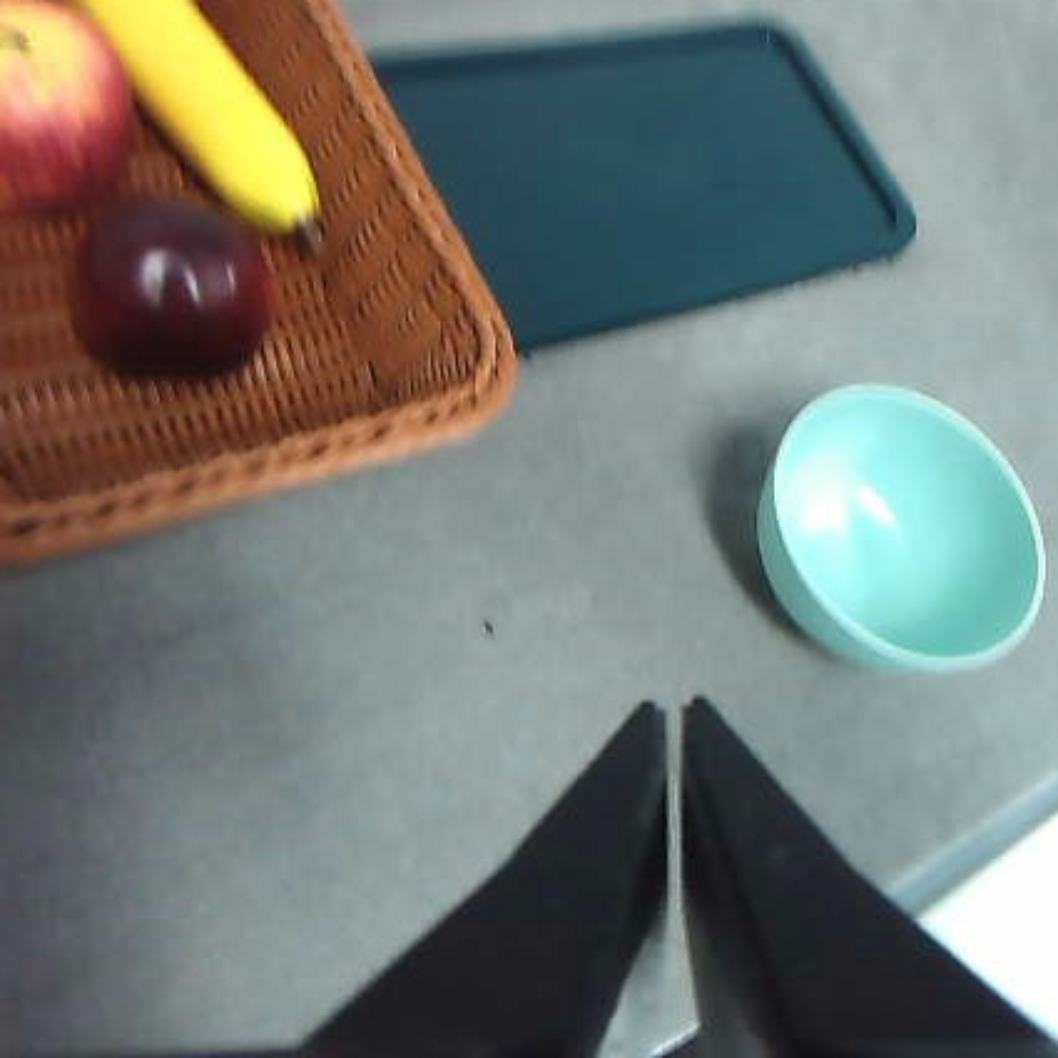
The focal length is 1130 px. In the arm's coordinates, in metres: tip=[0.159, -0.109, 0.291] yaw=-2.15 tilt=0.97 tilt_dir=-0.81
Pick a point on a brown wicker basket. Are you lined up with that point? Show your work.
Brown wicker basket: at (397, 337)
Where the gripper would land if lowered vertically: (394, 1033)
Offset right in the image ≈ -0.034 m
Offset up in the image ≈ 0.229 m
Image right, in the arm's axes = (cos(yaw), sin(yaw)) = (cos(-2.15), sin(-2.15)) = (-0.547, -0.837)
Image up, in the arm's axes = (-sin(yaw), cos(yaw)) = (0.837, -0.547)
Move = offset right × image right + offset up × image up = -0.034 × (-0.547, -0.837) + 0.229 × (0.837, -0.547) = (0.210, -0.097) m
Target = tip + move = (0.159, -0.109) + (0.210, -0.097) = (0.369, -0.206) m
Length of the move = √(0.210² + (-0.097)²) = 0.231 m
Lined up (within 0.02 m)? 0.231 ≥ 0.02, so no
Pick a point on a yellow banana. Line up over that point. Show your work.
Yellow banana: at (158, 36)
Where the gripper would land if lowered vertically: (394, 1033)
Offset right in the image ≈ -0.136 m
Offset up in the image ≈ 0.320 m
Image right, in the arm's axes = (cos(yaw), sin(yaw)) = (cos(-2.15), sin(-2.15)) = (-0.547, -0.837)
Image up, in the arm's axes = (-sin(yaw), cos(yaw)) = (0.837, -0.547)
Move = offset right × image right + offset up × image up = -0.136 × (-0.547, -0.837) + 0.320 × (0.837, -0.547) = (0.342, -0.061) m
Target = tip + move = (0.159, -0.109) + (0.342, -0.061) = (0.501, -0.170) m
Length of the move = √(0.342² + (-0.061)²) = 0.347 m
Already lined up (within 0.02 m)? 0.347 ≥ 0.02, so no
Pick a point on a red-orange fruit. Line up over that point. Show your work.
Red-orange fruit: at (18, 93)
Where the gripper would land if lowered vertically: (394, 1033)
Offset right in the image ≈ -0.162 m
Offset up in the image ≈ 0.255 m
Image right, in the arm's axes = (cos(yaw), sin(yaw)) = (cos(-2.15), sin(-2.15)) = (-0.547, -0.837)
Image up, in the arm's axes = (-sin(yaw), cos(yaw)) = (0.837, -0.547)
Move = offset right × image right + offset up × image up = -0.162 × (-0.547, -0.837) + 0.255 × (0.837, -0.547) = (0.302, -0.004) m
Target = tip + move = (0.159, -0.109) + (0.302, -0.004) = (0.461, -0.113) m
Length of the move = √(0.302² + (-0.004)²) = 0.302 m
Already lined up (within 0.02 m)? 0.302 ≥ 0.02, so no
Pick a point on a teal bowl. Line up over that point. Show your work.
Teal bowl: at (902, 529)
Where the gripper would land if lowered vertically: (394, 1033)
Offset right in the image ≈ 0.193 m
Offset up in the image ≈ 0.205 m
Image right, in the arm's axes = (cos(yaw), sin(yaw)) = (cos(-2.15), sin(-2.15)) = (-0.547, -0.837)
Image up, in the arm's axes = (-sin(yaw), cos(yaw)) = (0.837, -0.547)
Move = offset right × image right + offset up × image up = 0.193 × (-0.547, -0.837) + 0.205 × (0.837, -0.547) = (0.066, -0.274) m
Target = tip + move = (0.159, -0.109) + (0.066, -0.274) = (0.225, -0.383) m
Length of the move = √(0.066² + (-0.274)²) = 0.282 m
Already lined up (within 0.02 m)? 0.282 ≥ 0.02, so no
